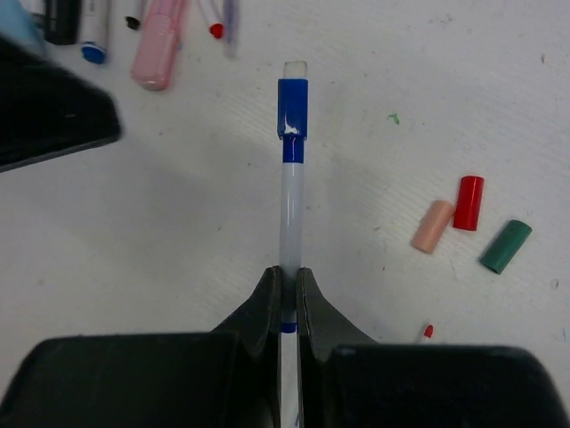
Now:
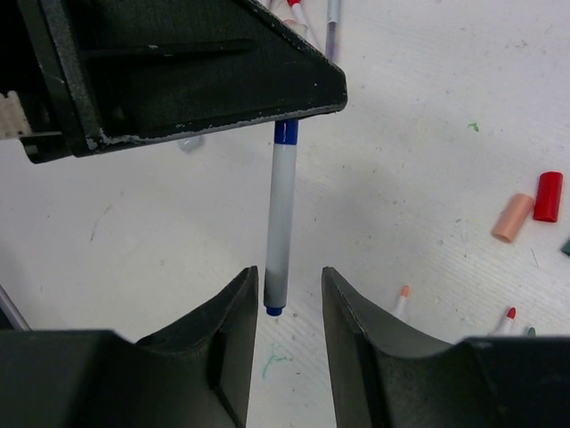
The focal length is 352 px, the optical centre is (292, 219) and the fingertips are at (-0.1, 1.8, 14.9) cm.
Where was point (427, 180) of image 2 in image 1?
[344, 181]
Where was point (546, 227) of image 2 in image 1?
[465, 236]
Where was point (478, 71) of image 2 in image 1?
[399, 50]
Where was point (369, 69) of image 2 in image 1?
[276, 41]
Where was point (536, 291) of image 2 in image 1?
[453, 305]
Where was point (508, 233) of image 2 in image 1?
[427, 243]
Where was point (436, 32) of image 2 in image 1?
out of view
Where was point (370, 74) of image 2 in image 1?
[279, 48]
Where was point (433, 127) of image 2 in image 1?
[349, 117]
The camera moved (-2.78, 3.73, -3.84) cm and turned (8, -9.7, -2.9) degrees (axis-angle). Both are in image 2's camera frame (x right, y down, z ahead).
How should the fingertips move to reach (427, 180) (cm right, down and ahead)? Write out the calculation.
Match in image 1: (344, 181)
Lens distortion: small
Corrected for the turn = (344, 181) rotated by (-8, 9.7, 2.9) degrees = (407, 234)
Shift in y = 234 - 180 = 54 px
Pixels from centre = 234 - 219 = 15 px
Depth = (focal length * move down - pixels from centre * move ahead) / shift = (352 * 3.73 - 15 * (-3.84)) / 54 = (1312.96 - (-57.6)) / 54 = 1370.56 / 54 = 25.4 cm
Right of the camera ~ 9.9 cm
Down from the camera ~ -2.8 cm
Offset = (right, down, depth) - fingertips = (9.9, -2.8, 25.4) - (-0.1, 1.8, 14.9) = (10.0, -4.6, 10.5) cm
Would closing now pinch that exact spot? no
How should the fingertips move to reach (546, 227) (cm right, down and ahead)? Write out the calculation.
Match in image 1: (465, 236)
Lens distortion: small
Corrected for the turn = (465, 236) rotated by (-8, 9.7, 2.9) degrees = (549, 302)
Shift in y = 302 - 227 = 75 px
Pixels from centre = 302 - 219 = 83 px
Depth = (focal length * move down - pixels from centre * move ahead) / shift = (352 * 3.73 - 83 * (-3.84)) / 75 = (1312.96 - (-318.72)) / 75 = 1631.68 / 75 = 21.8 cm
Right of the camera ~ 16.0 cm
Down from the camera ~ 0.5 cm
Offset = (right, down, depth) - fingertips = (16.0, 0.5, 21.8) - (-0.1, 1.8, 14.9) = (16.1, -1.3, 6.9) cm
Would closing now pinch that exact spot? no
